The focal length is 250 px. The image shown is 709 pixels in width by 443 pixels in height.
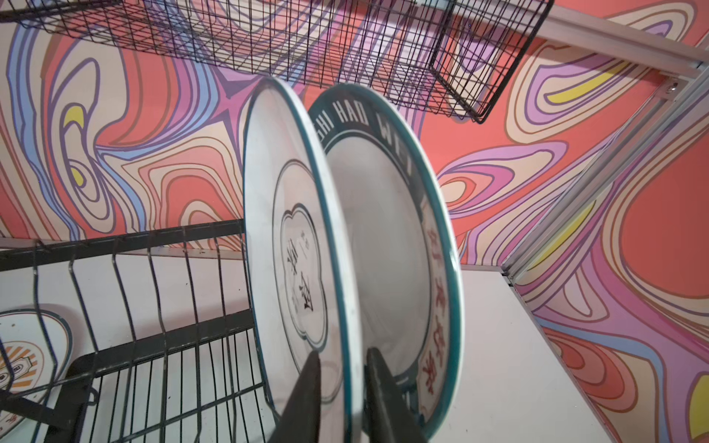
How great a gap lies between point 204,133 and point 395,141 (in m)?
0.393

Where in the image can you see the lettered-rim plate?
(383, 230)

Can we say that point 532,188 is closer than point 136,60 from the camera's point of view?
No

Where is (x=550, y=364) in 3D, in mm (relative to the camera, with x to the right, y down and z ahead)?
(399, 255, 469)

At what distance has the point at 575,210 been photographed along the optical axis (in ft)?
1.716

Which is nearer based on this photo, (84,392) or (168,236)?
(168,236)

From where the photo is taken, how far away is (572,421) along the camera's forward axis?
1.329 feet

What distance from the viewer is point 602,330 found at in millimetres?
471

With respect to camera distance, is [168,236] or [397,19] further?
[397,19]

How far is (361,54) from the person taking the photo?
35.0 cm

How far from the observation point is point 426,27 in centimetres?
33.3

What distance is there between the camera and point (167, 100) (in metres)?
0.365

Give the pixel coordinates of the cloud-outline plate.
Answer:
[292, 249]

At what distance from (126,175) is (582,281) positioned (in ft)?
2.914

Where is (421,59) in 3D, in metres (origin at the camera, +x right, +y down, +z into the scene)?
(0.117, -0.217, 0.355)

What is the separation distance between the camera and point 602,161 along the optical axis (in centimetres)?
46.9

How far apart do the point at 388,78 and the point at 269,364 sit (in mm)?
377

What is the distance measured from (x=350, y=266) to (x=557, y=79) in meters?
0.516

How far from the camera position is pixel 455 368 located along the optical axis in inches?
3.31
